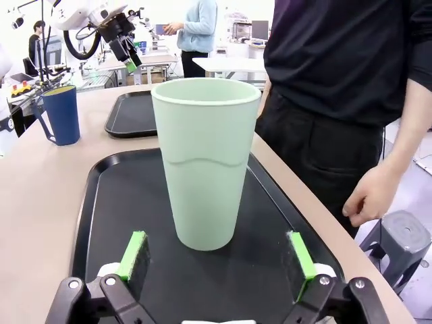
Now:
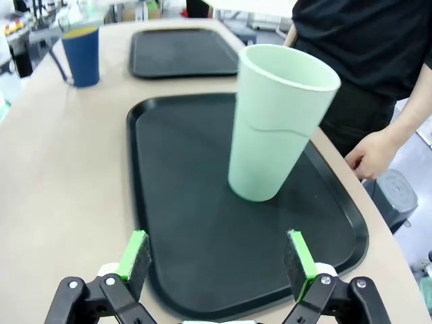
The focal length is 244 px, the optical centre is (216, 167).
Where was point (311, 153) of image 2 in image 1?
[281, 198]
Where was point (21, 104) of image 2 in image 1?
[8, 156]
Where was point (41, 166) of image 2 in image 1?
[11, 211]
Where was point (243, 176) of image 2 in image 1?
[184, 224]
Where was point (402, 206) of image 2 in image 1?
[414, 246]
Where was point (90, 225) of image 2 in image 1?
[38, 267]
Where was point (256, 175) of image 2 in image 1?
[194, 221]
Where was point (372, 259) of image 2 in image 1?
hidden
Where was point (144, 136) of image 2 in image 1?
[104, 189]
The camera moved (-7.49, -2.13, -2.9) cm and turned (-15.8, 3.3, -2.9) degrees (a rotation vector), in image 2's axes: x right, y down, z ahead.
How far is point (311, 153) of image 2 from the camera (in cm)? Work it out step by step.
Match in image 1: (281, 198)
Lens distortion: too large to triangulate
Estimated depth ≈ 34.7 cm
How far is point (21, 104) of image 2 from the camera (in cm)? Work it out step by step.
Match in image 1: (8, 156)
Lens distortion: too large to triangulate
Estimated depth ≈ 38.2 cm
